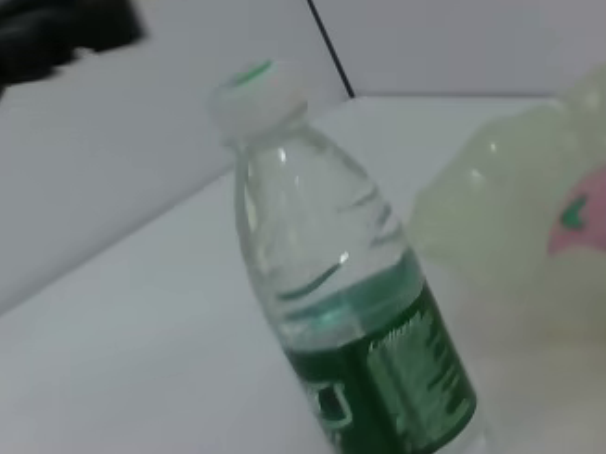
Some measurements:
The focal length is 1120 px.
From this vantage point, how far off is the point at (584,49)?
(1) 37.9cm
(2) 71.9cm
(2) 71.9cm

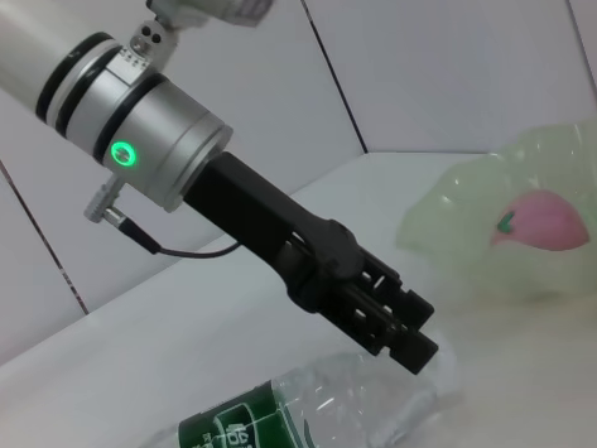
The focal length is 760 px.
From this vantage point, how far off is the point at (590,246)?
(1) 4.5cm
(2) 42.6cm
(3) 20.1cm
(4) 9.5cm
(2) 42.6cm

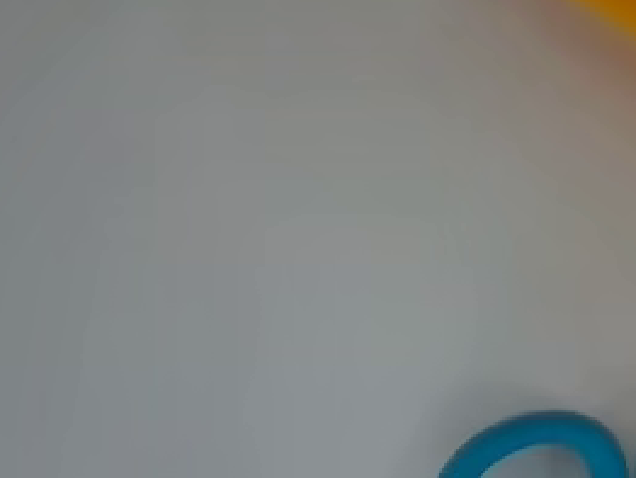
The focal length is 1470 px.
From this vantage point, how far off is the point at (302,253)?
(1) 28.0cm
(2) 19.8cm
(2) 19.8cm

